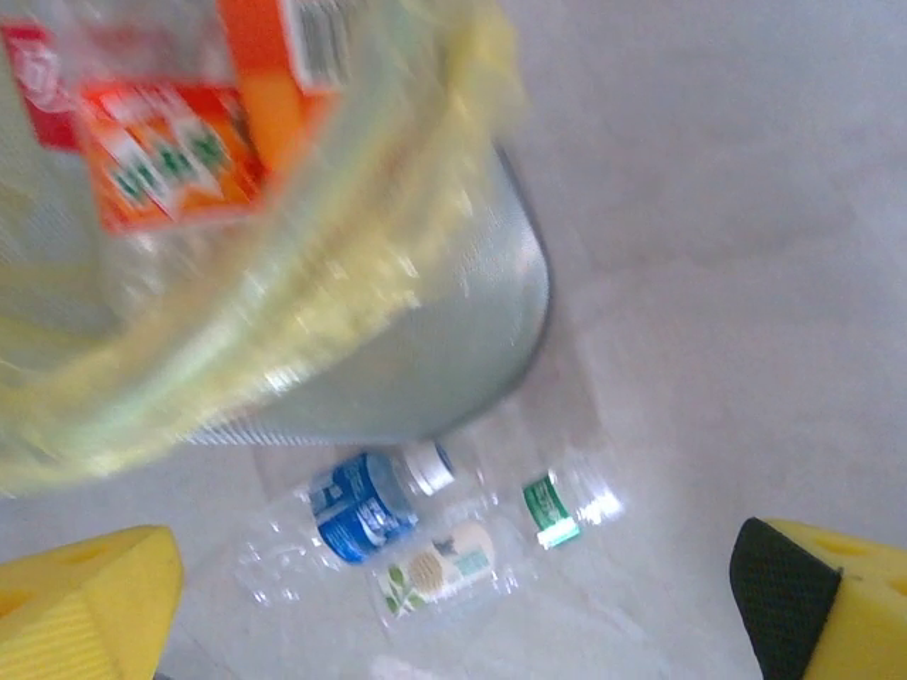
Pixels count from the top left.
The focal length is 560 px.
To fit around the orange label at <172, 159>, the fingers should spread 4.7 centimeters.
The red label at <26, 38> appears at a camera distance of 20.2 centimeters.
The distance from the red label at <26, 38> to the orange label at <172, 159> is 9.4 centimeters.
